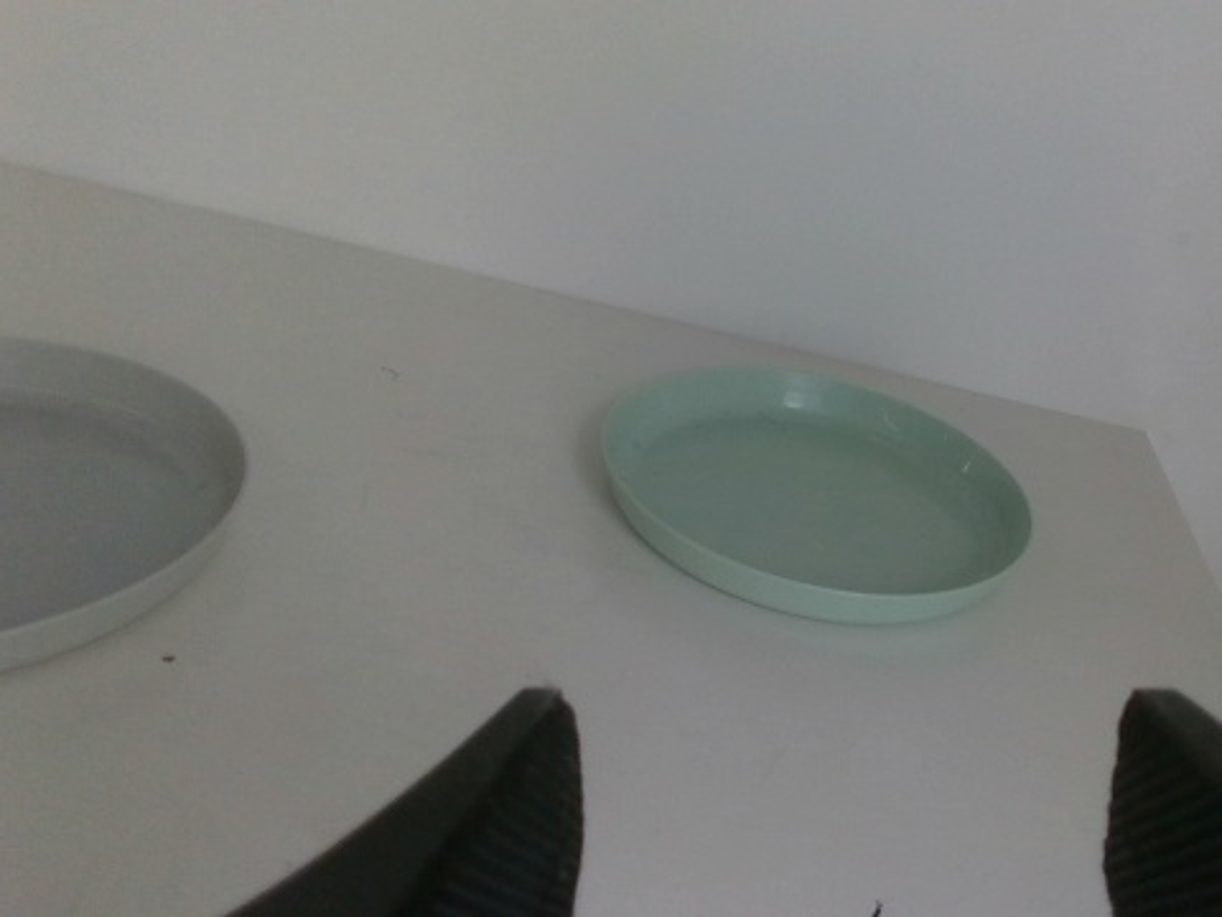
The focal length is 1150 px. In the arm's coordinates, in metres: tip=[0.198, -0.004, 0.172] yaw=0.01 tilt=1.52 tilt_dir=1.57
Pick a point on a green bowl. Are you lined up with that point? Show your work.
Green bowl: pixel (818, 492)
Spot straight below the gripper: below the image
Error right in the image: about 0.029 m
Error up in the image: about 0.370 m
Image right, in the arm's axes = (cos(yaw), sin(yaw)) = (cos(0.01), sin(0.01)) = (1.000, 0.010)
Image up, in the arm's axes = (-sin(yaw), cos(yaw)) = (-0.010, 1.000)
Move = error right * image right + error up * image up = 0.029 * (1.000, 0.010) + 0.370 * (-0.010, 1.000) = (0.025, 0.370) m
Goal = tip + move = (0.198, -0.004) + (0.025, 0.370) = (0.223, 0.366) m
Length of the move = sqrt(0.025^2 + 0.370^2) = 0.371 m
Lined up (within 0.02 m)? 0.371 >= 0.02, so no
